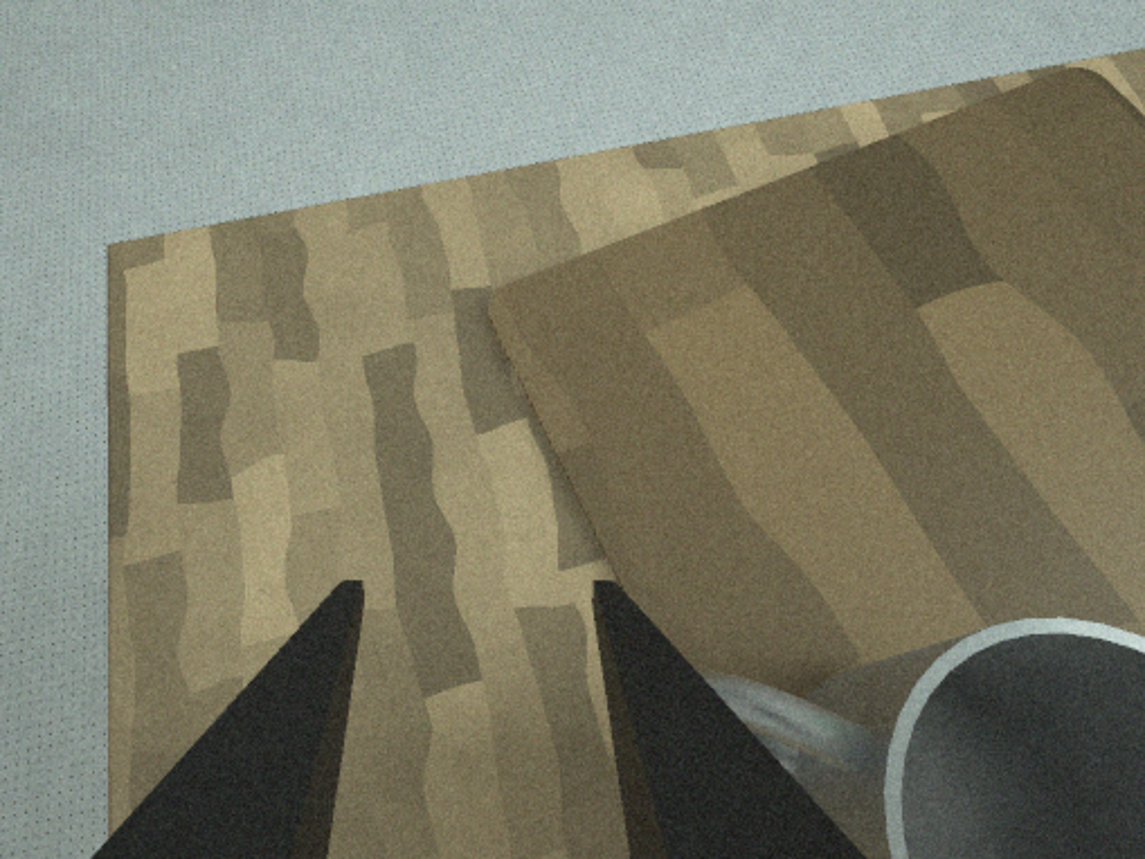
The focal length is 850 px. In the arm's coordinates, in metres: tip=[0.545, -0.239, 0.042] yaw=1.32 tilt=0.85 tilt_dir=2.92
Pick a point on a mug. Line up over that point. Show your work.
Mug: at (993, 747)
Spot straight below the gripper: (490, 660)
Gap right in the picture ~ 0.137 m
Gap up in the picture ~ -0.024 m
Picture right, in the arm's axes = (cos(yaw), sin(yaw)) = (cos(1.32), sin(1.32)) = (0.248, 0.969)
Picture up, in the arm's axes = (-sin(yaw), cos(yaw)) = (-0.969, 0.248)
Move = gap right * picture right + gap up * picture up = 0.137 * (0.248, 0.969) + (-0.024) * (-0.969, 0.248) = (0.057, 0.127) m
New position = tip + move = (0.545, -0.239) + (0.057, 0.127) = (0.602, -0.112) m
Distance to move = sqrt(0.057**2 + 0.127**2) = 0.139 m
Lined up before moving (within 0.02 m)? 0.139 >= 0.02, so no
